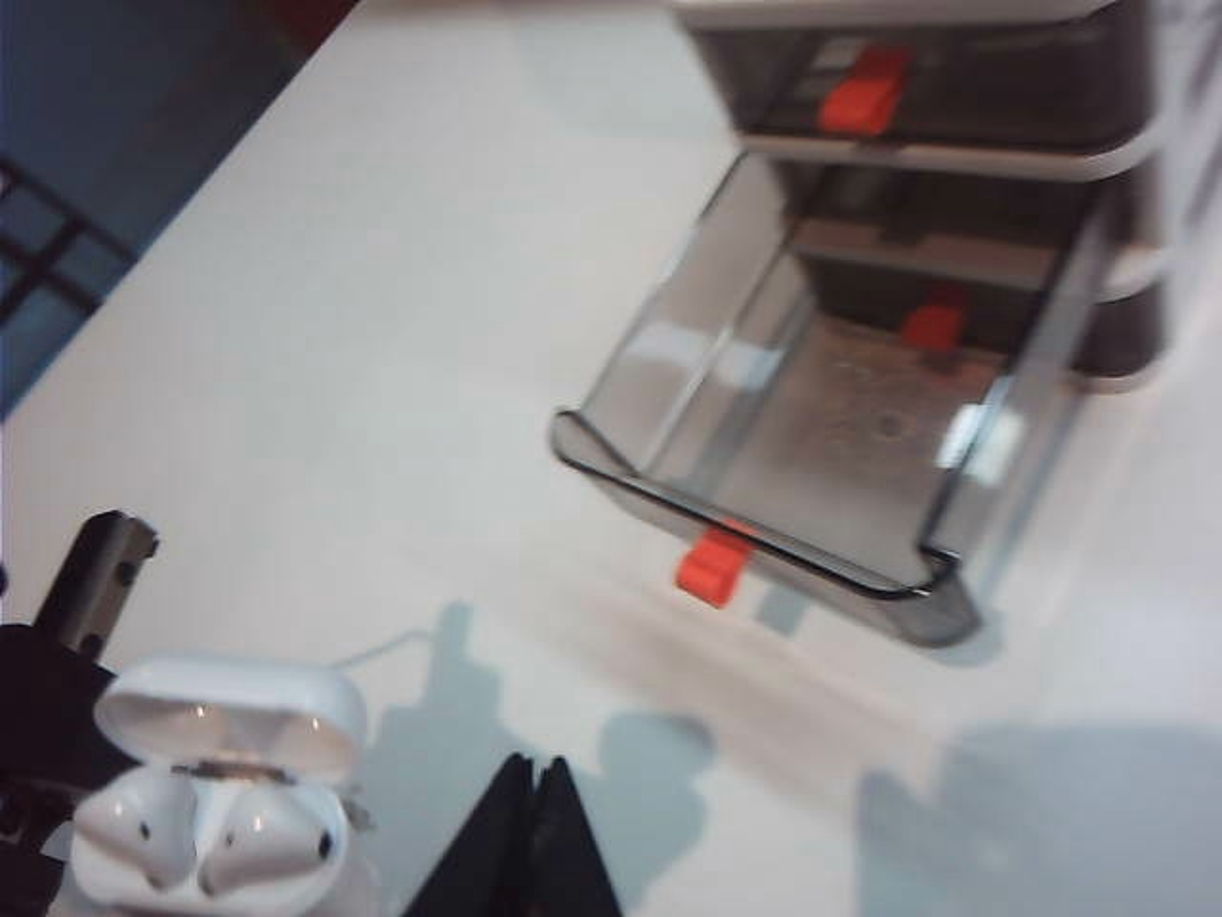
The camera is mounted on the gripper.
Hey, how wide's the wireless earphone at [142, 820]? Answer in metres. roughly 0.017 m
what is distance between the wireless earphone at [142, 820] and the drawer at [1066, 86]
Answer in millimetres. Around 243 mm, point to point.
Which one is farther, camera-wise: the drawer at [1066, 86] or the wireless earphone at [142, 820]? I think the drawer.
